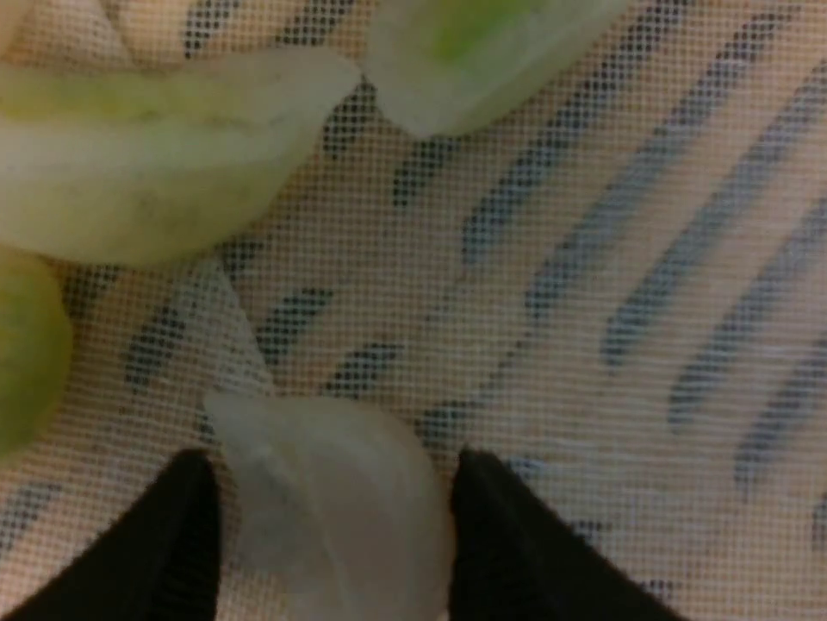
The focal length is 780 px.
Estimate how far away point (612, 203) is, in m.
0.117
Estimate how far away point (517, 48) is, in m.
0.113
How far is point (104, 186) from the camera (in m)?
0.099
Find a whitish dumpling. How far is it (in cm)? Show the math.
Location: (331, 517)
Edge pixels: (239, 505), (448, 505)
Span in pixels = 448 - 239 = 209 px
True span ≈ 3.0 cm
Distance from the camera = focal length · true span / span in pixels = 780 · 3.0 / 209 = 11.2 cm
